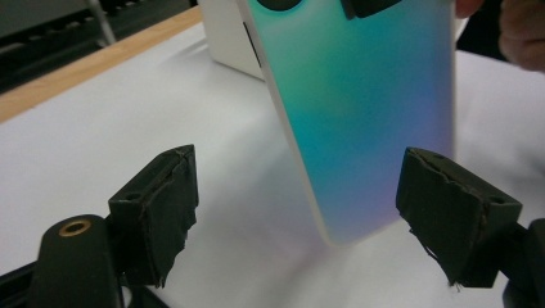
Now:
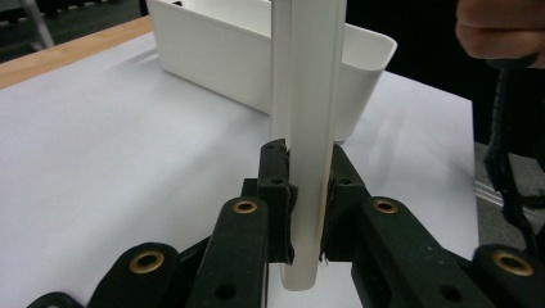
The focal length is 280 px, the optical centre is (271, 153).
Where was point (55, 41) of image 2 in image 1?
[117, 37]
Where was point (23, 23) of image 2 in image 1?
[90, 22]
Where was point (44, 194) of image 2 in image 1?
[112, 182]
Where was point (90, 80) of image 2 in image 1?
[147, 73]
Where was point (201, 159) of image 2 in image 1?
[251, 150]
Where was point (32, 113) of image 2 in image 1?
[100, 107]
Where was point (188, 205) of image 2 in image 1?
[239, 196]
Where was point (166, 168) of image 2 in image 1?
[218, 159]
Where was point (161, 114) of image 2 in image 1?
[211, 105]
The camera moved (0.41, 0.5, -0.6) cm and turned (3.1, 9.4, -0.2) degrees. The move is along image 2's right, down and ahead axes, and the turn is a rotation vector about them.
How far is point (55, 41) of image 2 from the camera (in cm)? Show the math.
Same point in image 1: (117, 37)
Lens distortion: small
Without the rotation = (117, 37) rotated by (-3.1, -9.4, 0.2) degrees = (56, 42)
Disparity in x = 56 - 55 = 1 px, too small to triangulate
Depth ≈ 160.2 cm
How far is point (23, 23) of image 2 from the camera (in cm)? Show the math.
Same point in image 1: (90, 22)
Lens distortion: small
Without the rotation = (90, 22) rotated by (-3.1, -9.4, 0.2) degrees = (23, 23)
Disparity in x = 23 - 23 = 0 px, too small to triangulate
Depth ≈ 169.4 cm
